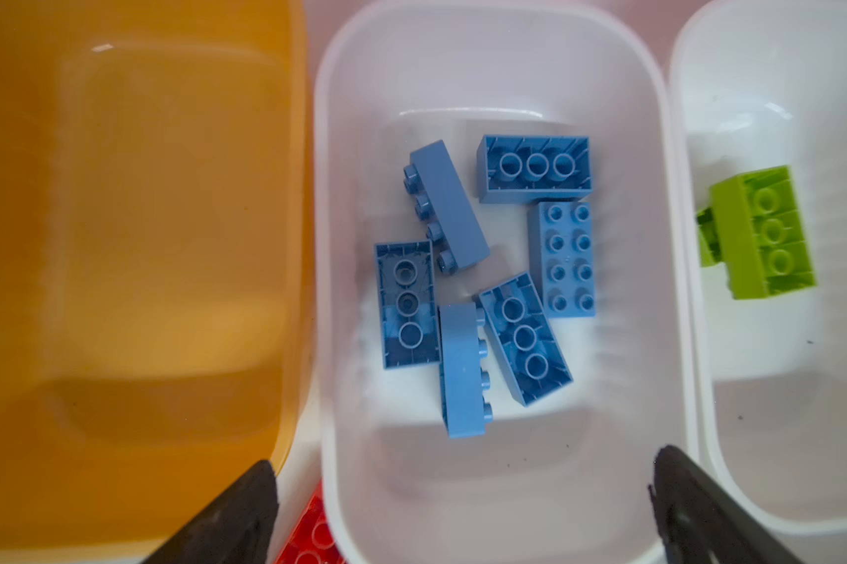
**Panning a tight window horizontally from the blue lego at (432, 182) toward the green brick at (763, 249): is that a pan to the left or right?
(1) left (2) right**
2

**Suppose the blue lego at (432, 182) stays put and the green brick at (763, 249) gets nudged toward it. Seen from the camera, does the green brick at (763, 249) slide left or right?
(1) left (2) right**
1

